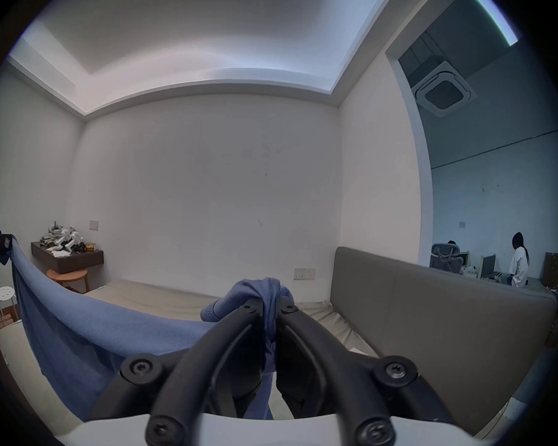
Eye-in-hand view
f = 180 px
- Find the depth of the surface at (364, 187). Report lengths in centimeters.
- The surface at (364, 187) sits about 113.1 centimeters away.
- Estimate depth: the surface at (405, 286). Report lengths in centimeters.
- Maybe 60.6 centimeters.
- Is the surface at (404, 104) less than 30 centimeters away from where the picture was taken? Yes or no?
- no
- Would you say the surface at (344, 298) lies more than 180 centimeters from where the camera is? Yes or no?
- no
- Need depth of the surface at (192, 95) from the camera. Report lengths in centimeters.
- The depth is 129.1 centimeters.
